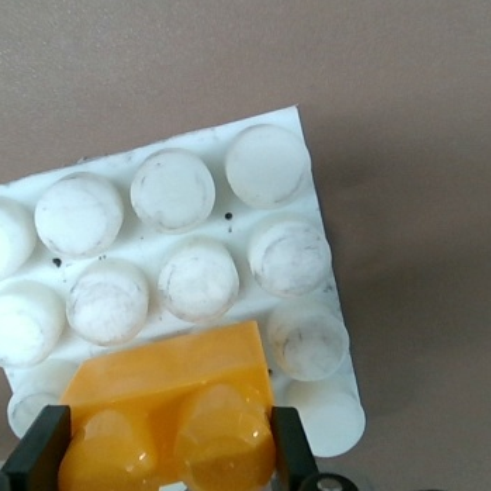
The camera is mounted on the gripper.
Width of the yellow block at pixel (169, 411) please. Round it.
2 inches
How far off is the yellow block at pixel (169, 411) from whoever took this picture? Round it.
6 inches
